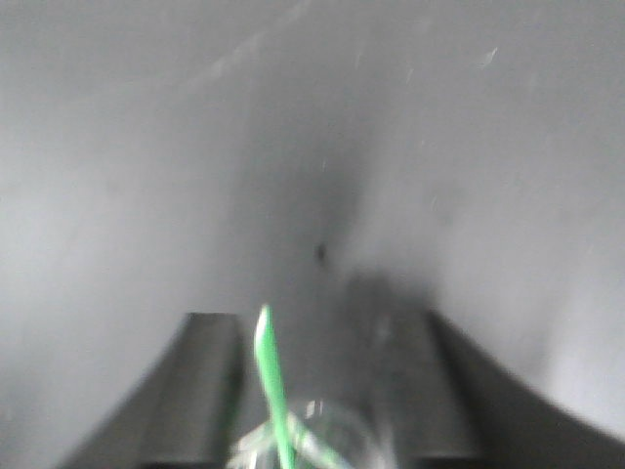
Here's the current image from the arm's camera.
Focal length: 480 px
How far off is the point at (343, 110) from whoever took this picture, in centimetres?
Answer:
21.1 centimetres.
How far off is the point at (587, 408) from whoever took this picture, in centimetres?
Answer:
16.4 centimetres.
How far off is the point at (279, 389) from whoever took this picture, in centimetres?
Answer:
20.5 centimetres.
How far off is the point at (375, 398) from whoever took this picture, in centimetres?
Answer:
20.2 centimetres.
How far off is the point at (333, 147) from whoever took this picture, in centimetres?
Answer:
21.0 centimetres.
